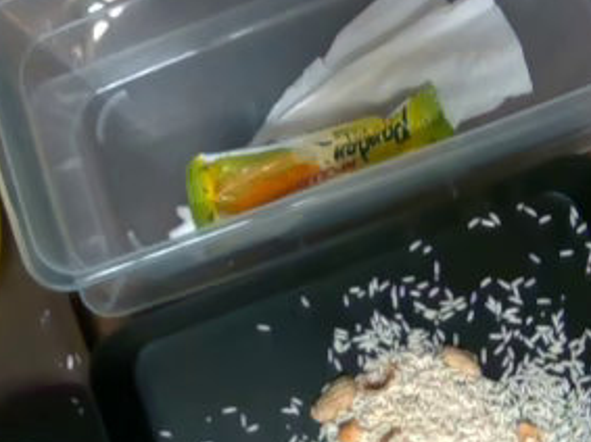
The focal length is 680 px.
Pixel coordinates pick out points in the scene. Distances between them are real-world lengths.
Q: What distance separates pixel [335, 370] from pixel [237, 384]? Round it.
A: Approximately 5 centimeters.
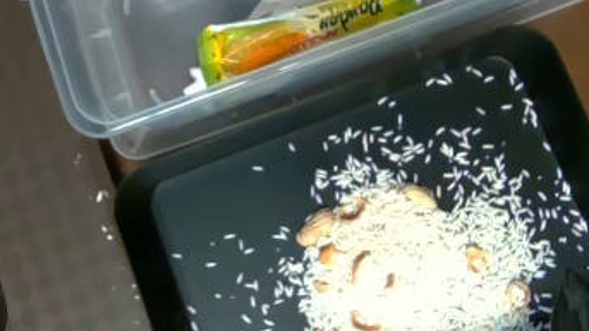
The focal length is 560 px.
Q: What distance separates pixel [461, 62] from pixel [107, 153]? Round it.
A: Approximately 24 centimeters.
